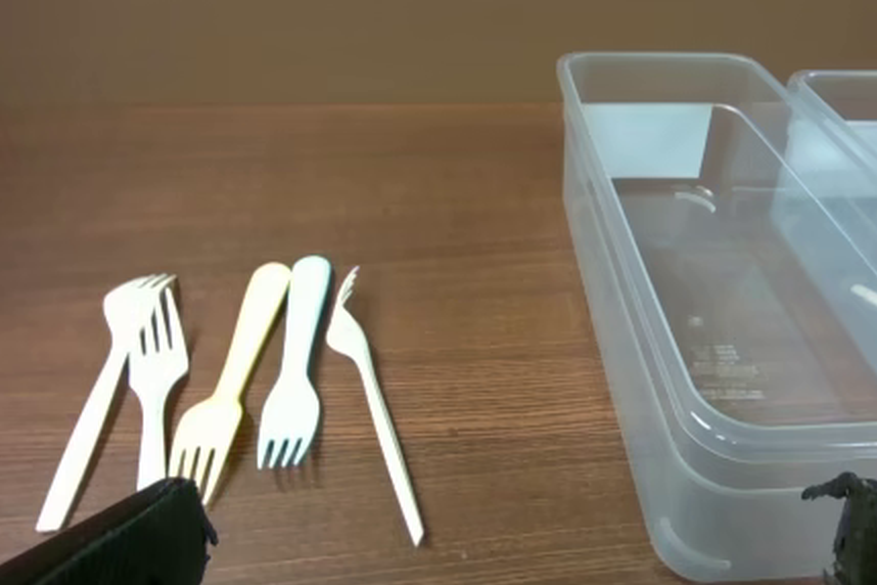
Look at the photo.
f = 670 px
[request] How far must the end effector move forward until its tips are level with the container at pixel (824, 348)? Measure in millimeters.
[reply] 234mm
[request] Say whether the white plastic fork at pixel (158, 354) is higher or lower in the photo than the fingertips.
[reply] Higher
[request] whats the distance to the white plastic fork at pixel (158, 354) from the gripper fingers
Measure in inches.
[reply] 11.7in
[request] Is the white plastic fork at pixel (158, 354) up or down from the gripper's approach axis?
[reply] Down
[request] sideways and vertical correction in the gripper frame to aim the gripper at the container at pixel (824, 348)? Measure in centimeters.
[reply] Right 16.2cm; down 12.1cm
